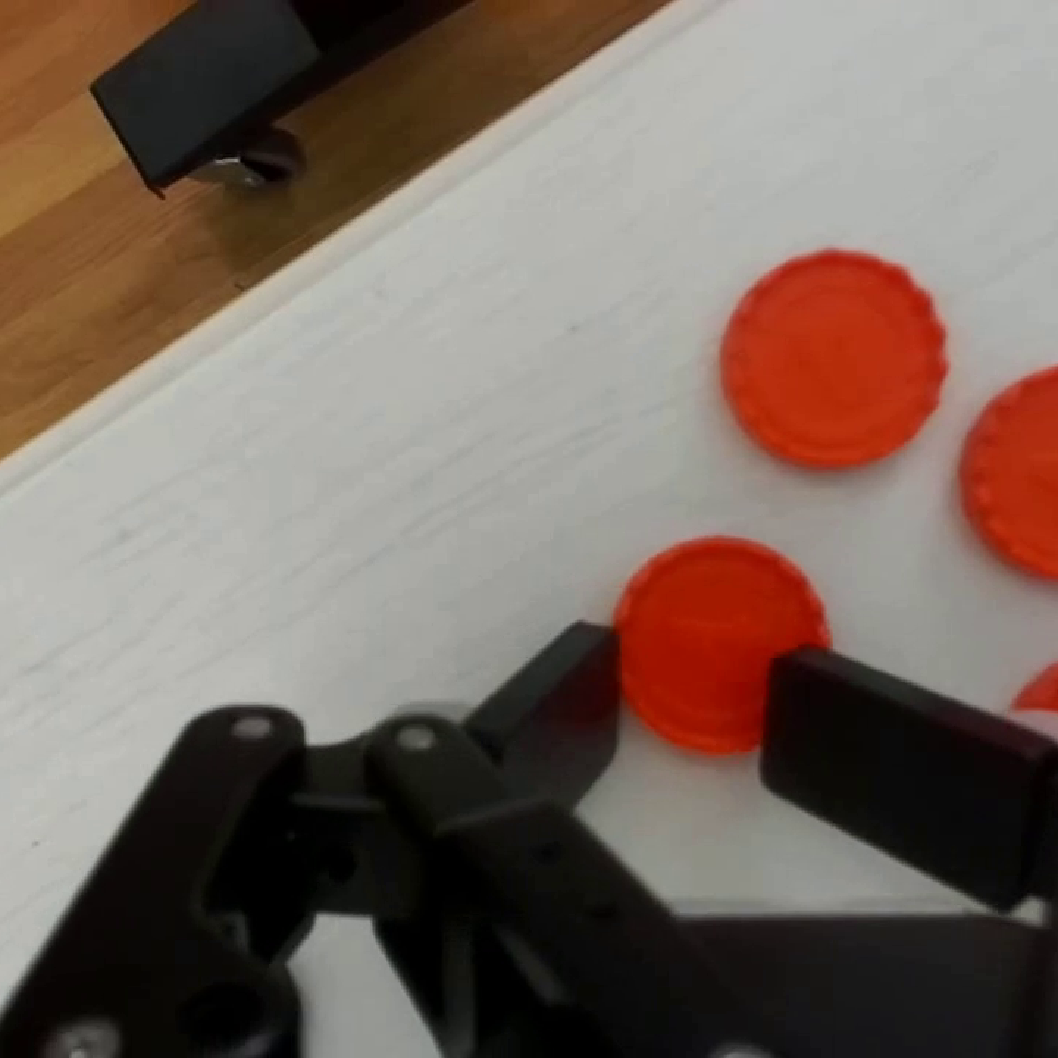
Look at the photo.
- the orange discs real width: 3 centimetres
